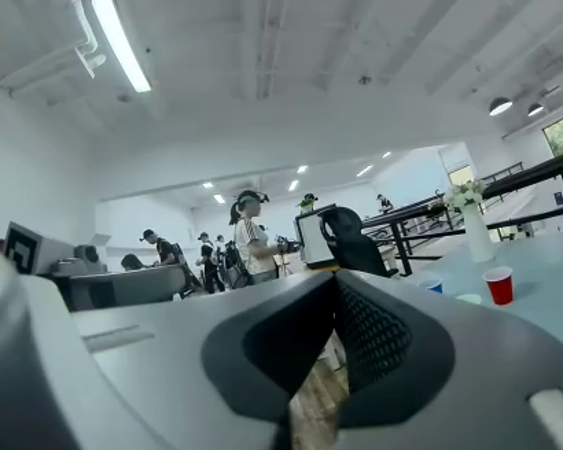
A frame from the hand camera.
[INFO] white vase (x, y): 474,229
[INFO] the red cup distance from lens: 0.3 meters
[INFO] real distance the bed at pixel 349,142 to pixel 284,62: not visible
